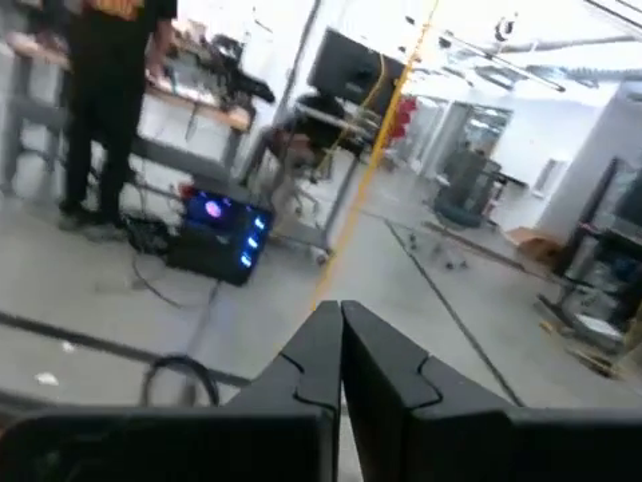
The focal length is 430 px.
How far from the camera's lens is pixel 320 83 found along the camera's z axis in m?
2.79

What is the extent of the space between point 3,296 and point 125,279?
1.691 feet

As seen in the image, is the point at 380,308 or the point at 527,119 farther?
the point at 527,119

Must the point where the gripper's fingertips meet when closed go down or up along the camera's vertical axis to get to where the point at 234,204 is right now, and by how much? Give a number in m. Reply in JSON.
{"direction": "up", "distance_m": 0.211}

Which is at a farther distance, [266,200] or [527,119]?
[527,119]

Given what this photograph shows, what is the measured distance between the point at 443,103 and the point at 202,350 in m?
4.45

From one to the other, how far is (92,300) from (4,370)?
19.55 inches

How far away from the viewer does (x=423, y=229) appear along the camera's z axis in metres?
5.19

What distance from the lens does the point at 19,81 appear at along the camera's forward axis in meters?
2.11

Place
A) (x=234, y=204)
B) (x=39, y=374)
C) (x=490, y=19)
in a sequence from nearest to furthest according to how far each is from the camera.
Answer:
1. (x=39, y=374)
2. (x=234, y=204)
3. (x=490, y=19)

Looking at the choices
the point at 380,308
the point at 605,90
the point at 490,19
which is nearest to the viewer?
the point at 380,308

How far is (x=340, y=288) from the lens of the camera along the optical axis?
9.442 ft

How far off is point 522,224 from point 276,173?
3.94 meters

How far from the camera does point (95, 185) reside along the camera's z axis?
212.6cm

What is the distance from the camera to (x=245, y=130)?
230.2 cm

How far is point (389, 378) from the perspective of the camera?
0.220ft

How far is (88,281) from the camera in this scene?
1860mm

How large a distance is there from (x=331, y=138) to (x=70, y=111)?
1607 millimetres

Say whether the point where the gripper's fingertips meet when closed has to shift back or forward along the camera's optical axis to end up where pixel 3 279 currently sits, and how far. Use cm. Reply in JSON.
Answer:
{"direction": "forward", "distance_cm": 154.2}

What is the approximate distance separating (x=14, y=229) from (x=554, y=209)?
571.9 centimetres

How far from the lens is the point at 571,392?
2.79 meters

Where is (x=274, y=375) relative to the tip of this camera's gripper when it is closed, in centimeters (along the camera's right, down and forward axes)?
(-1.1, 0.2, -4.3)

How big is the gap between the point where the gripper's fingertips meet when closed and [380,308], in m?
2.79

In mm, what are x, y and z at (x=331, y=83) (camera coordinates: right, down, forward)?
(60, -1012, 2786)

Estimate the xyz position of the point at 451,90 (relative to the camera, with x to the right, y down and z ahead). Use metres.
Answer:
(1.540, -1.789, 5.217)

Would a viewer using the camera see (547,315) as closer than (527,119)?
Yes

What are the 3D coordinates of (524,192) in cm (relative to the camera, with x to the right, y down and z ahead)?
(260.7, -62.7, 567.8)
